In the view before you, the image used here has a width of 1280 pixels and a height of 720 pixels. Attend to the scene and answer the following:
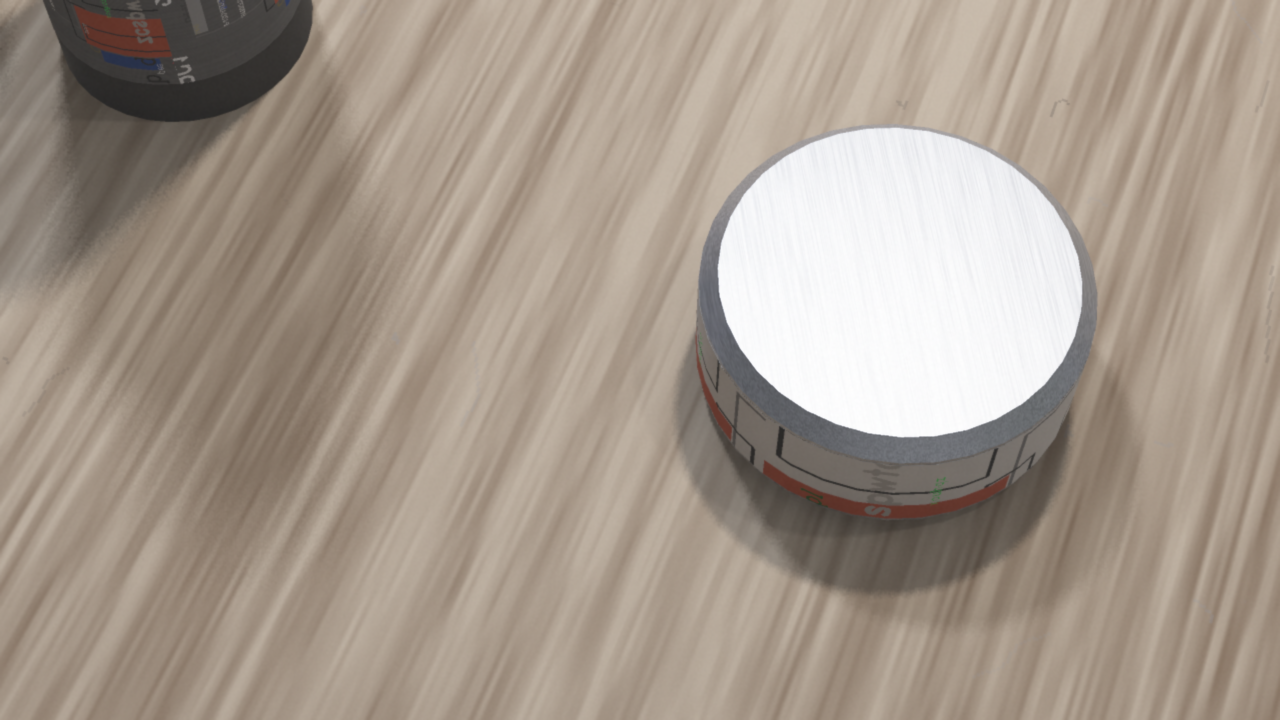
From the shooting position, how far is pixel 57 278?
488mm

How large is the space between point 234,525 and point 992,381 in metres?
0.165

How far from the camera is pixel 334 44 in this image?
521mm

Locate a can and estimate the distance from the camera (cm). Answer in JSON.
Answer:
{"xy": [892, 320], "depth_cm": 44.2}

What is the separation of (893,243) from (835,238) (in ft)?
0.041

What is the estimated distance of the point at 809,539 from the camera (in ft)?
1.493

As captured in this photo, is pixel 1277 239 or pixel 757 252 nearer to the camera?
pixel 757 252

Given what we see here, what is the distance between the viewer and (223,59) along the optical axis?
1.622ft

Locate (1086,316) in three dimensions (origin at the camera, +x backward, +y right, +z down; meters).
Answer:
(-0.444, 0.094, -0.009)

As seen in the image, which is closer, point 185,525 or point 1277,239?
point 185,525

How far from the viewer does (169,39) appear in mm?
482

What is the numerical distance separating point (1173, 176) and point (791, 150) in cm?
10.1

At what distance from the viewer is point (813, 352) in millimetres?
438

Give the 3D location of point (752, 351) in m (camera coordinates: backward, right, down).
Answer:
(-0.438, 0.023, -0.002)

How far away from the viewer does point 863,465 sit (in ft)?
1.418

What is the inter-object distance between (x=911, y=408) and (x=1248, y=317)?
0.329 feet

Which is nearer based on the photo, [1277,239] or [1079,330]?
[1079,330]

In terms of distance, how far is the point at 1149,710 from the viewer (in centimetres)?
43.6
